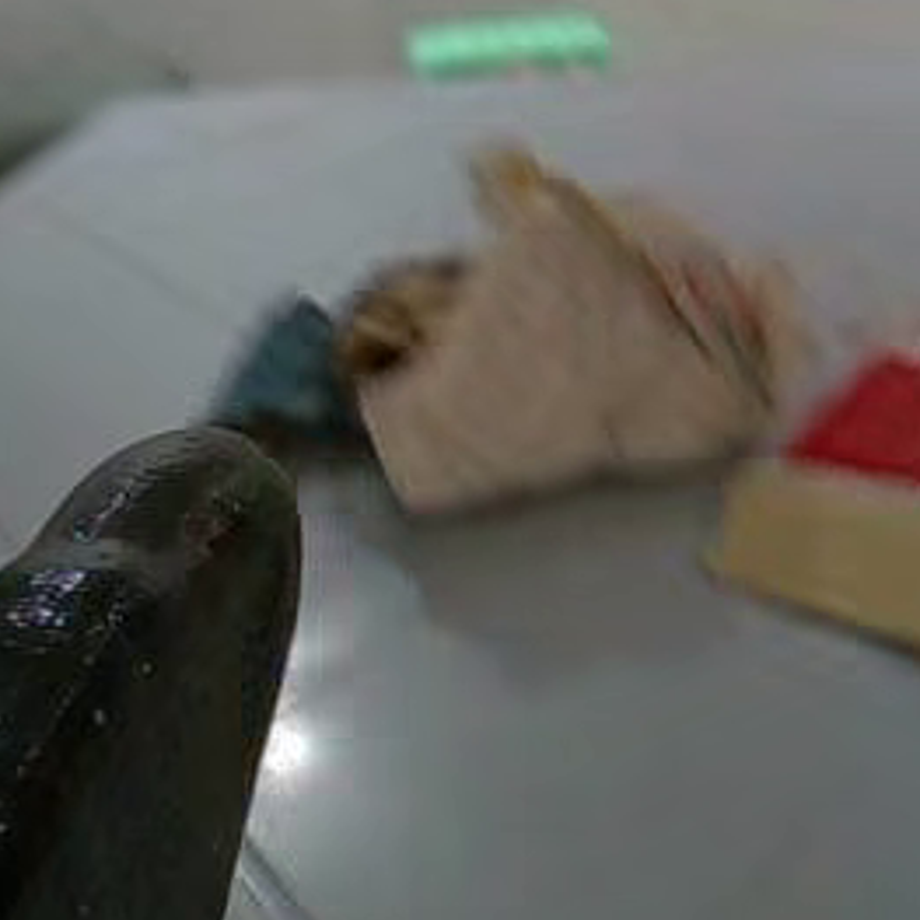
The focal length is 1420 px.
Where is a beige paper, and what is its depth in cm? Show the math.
Position in the image: (568, 313)
Edge pixels: (340, 352), (784, 277)
Size in pixels = sqrt((784 - 340)**2 + (352 - 277)**2) = 450 px
Physical size ~ 12.0 cm
Depth = focal length * physical size / size in pixels = 1420 * 12.0 / 450 = 37.9 cm
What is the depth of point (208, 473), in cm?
9.1
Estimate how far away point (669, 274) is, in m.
0.372
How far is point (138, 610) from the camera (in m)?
0.074
